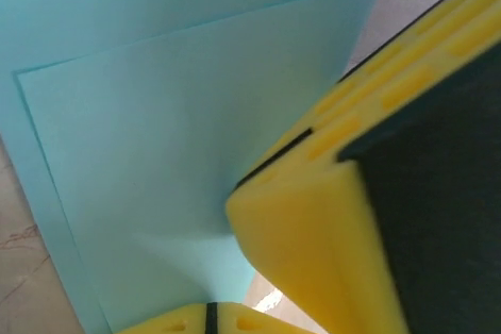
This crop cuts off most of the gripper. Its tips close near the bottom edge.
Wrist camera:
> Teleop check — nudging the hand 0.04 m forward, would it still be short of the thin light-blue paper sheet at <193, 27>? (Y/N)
N
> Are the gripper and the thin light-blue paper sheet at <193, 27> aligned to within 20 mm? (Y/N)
N
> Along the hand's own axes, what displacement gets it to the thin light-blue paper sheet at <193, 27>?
left by 0.003 m / up by 0.061 m / forward by 0.016 m
